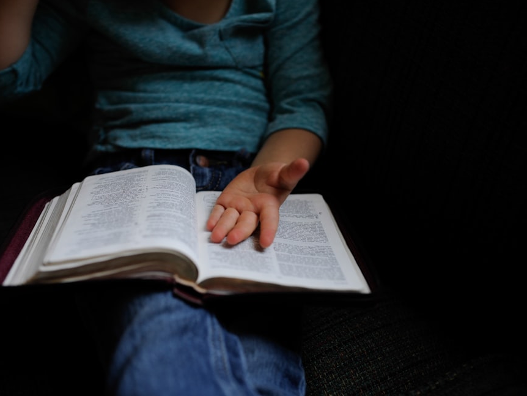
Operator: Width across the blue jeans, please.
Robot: approximately 22.2 cm
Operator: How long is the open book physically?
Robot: approximately 29.3 cm
